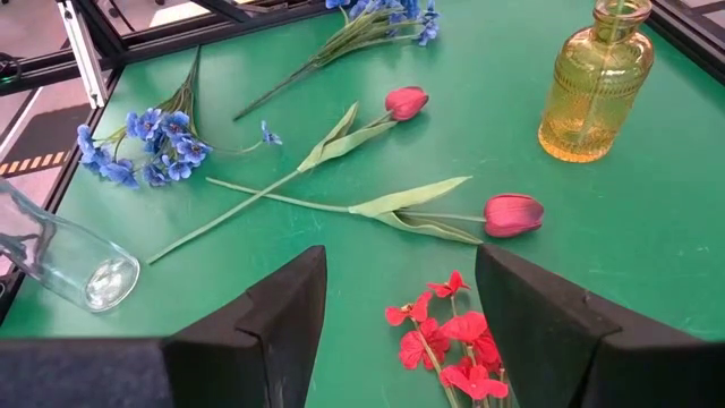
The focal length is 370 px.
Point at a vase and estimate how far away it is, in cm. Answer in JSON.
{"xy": [605, 58], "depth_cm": 26.5}
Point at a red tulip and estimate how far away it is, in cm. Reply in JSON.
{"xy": [512, 211], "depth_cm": 28.3}
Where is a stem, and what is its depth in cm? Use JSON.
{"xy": [288, 177], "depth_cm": 38.0}
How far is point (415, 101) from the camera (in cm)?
38.6
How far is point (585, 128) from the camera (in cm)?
30.5
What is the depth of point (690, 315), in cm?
24.4
